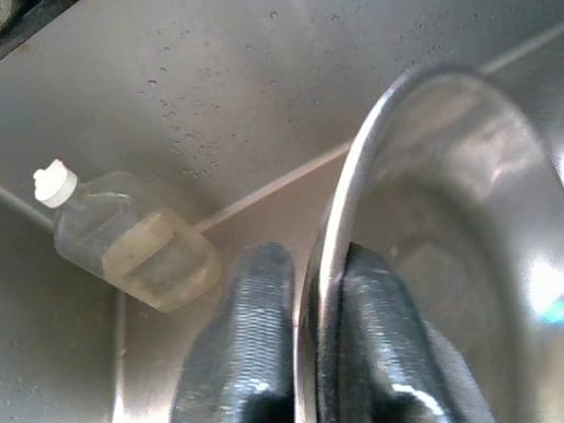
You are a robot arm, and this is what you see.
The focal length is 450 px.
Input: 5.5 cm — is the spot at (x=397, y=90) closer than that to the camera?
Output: nope
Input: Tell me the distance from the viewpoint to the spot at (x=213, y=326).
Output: about 7 cm
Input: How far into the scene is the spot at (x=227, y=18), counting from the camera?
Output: about 30 cm
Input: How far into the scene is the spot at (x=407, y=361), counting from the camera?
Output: about 6 cm
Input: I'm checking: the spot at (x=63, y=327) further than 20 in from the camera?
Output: nope
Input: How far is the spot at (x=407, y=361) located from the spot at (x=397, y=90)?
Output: about 7 cm
